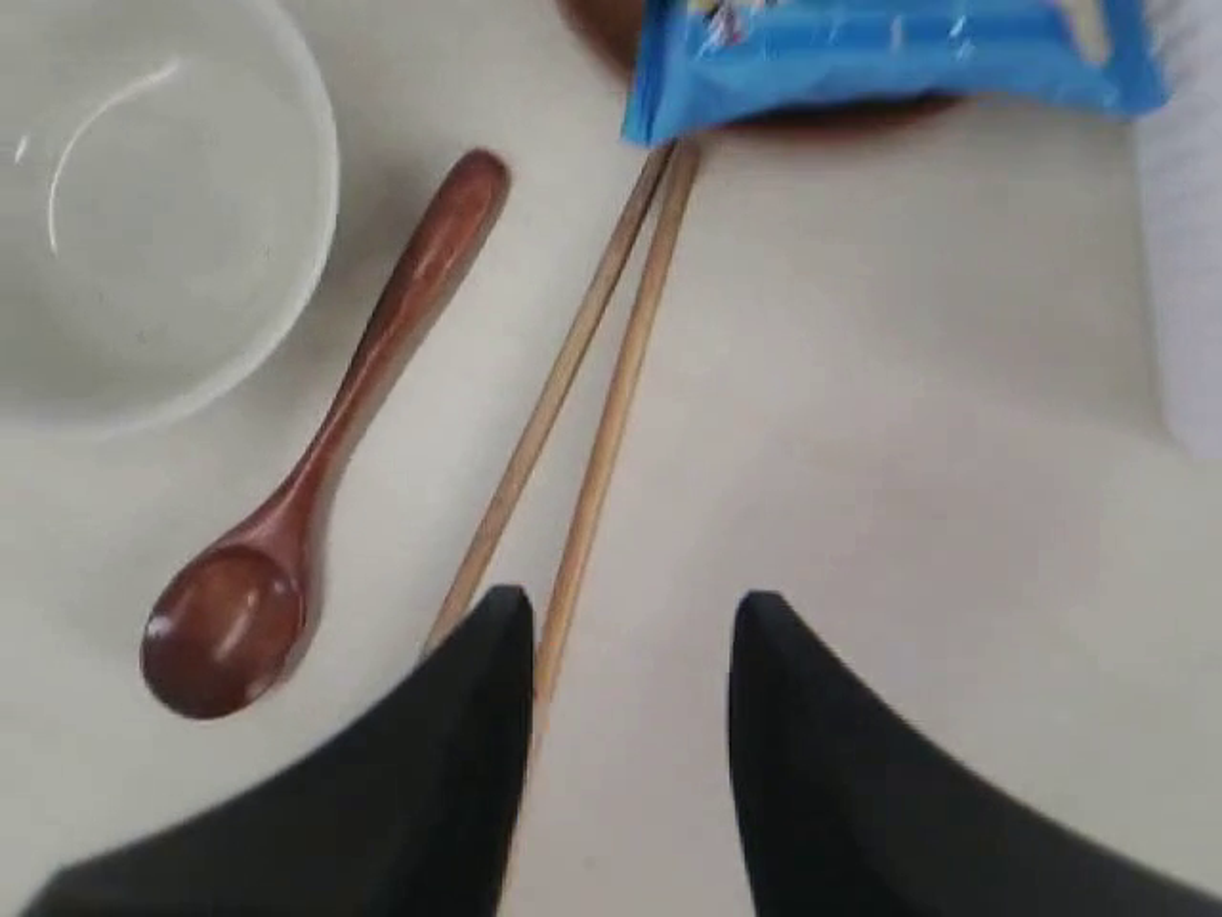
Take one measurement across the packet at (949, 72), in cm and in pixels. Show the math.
Actual size ≈ 12.4 cm
Edge pixels: (636, 72), (1159, 72)
Size in pixels = 1159 - 636 = 523 px
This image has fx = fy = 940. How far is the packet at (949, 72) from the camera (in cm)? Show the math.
Distance from the camera = focal length · actual size / size in pixels = 940 · 12.4 / 523 = 22.3 cm
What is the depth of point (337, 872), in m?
0.057
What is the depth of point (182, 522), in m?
0.277
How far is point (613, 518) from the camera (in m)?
0.269
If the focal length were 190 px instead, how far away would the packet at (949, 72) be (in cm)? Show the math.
Distance from the camera = focal length · actual size / size in pixels = 190 · 12.4 / 523 = 4.5 cm
